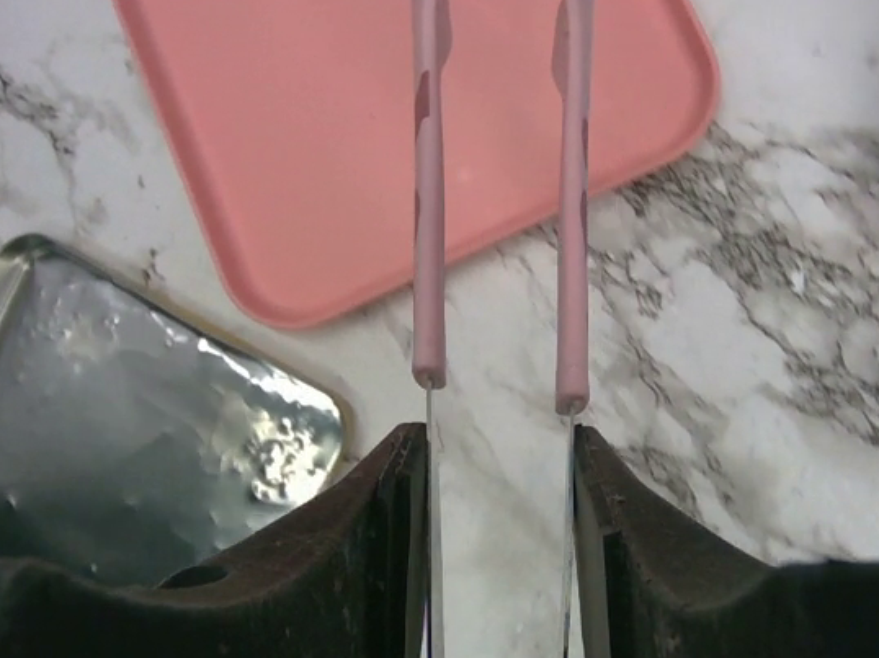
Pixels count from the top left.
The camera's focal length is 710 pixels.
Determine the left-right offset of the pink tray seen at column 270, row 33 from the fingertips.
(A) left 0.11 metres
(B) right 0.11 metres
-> (A)
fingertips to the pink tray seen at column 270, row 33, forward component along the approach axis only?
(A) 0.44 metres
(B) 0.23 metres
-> (B)
